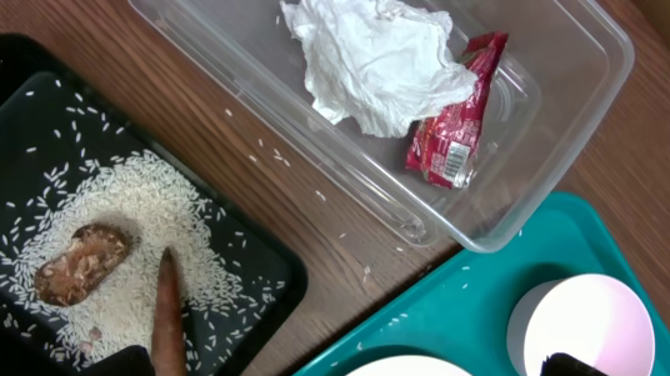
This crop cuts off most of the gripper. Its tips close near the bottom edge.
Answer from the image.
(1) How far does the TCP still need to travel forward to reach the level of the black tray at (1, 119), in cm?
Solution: 22.5cm
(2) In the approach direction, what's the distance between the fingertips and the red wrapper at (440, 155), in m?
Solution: 0.256m
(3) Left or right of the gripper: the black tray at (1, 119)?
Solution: left
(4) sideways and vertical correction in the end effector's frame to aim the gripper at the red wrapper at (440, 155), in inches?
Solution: right by 3.0in and down by 0.9in
